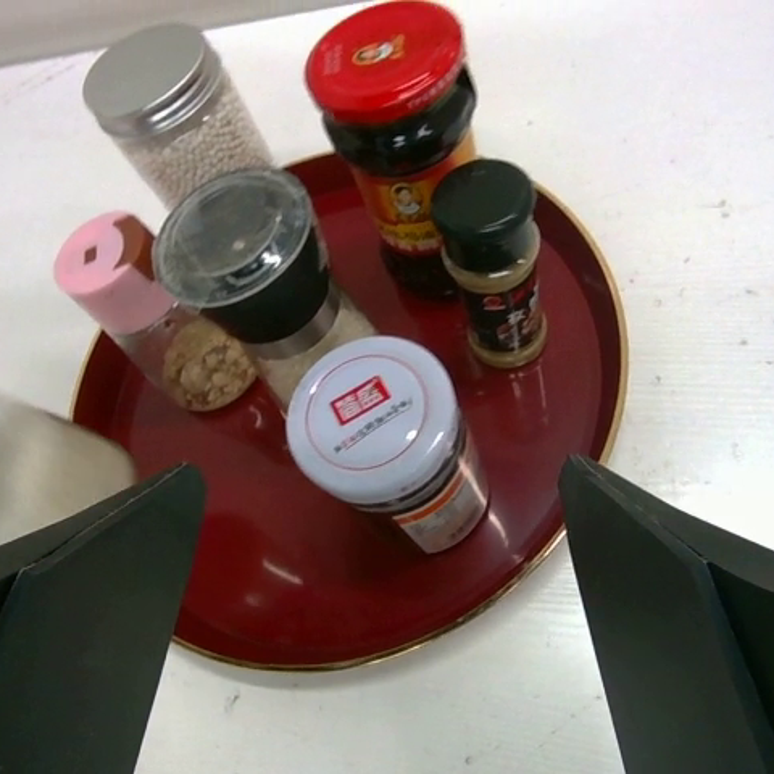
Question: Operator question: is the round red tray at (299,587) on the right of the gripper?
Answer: Nope.

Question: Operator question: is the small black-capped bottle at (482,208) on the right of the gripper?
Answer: Yep.

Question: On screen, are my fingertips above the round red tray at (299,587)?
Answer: Yep.

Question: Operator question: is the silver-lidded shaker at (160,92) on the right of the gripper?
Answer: Nope.

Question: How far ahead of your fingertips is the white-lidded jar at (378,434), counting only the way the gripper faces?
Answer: 4.9 cm.

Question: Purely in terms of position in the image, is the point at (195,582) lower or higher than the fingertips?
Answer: Lower.

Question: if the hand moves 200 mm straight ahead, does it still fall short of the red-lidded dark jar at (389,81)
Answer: Nope.

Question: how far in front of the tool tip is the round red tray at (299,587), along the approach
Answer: 4.2 cm.

